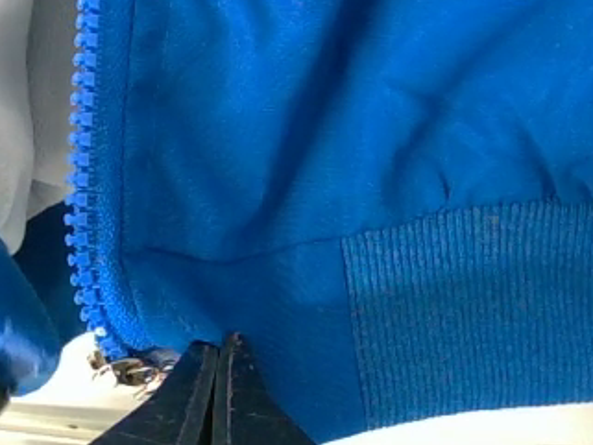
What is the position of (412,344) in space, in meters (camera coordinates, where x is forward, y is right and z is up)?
(0.158, 0.025, -0.027)

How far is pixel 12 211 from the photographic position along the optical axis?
15.5 centimetres

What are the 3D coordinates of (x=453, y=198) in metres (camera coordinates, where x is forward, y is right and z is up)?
(0.161, 0.034, 0.005)

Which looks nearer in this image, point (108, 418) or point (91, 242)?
point (91, 242)

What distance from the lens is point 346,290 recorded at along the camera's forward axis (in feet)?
0.527

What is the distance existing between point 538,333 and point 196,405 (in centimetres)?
8.6

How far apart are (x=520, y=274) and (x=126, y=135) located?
0.090 meters

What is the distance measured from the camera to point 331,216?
16.3cm

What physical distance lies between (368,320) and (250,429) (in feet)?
0.227

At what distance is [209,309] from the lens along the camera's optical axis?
155 mm

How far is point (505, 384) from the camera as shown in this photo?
0.159 metres

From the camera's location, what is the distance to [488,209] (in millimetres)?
160

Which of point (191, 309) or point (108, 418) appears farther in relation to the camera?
point (108, 418)

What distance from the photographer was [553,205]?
0.519 feet

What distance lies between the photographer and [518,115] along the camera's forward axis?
0.157 m

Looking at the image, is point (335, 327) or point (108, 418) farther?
point (108, 418)

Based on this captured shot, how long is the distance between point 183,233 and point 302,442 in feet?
0.261
